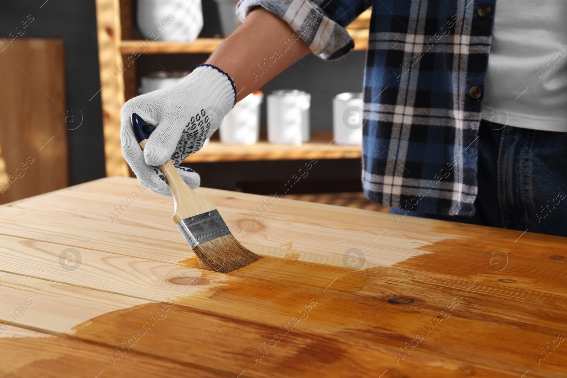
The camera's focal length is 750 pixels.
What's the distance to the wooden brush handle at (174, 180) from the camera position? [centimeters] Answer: approx. 93 cm
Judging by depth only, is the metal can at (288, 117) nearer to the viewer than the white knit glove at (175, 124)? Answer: nope
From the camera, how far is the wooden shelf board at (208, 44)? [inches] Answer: approx. 63 in
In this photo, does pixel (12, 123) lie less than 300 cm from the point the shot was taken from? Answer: yep
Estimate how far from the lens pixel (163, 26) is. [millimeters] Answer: approx. 1586 mm
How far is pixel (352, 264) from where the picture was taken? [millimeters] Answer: approx. 917 mm
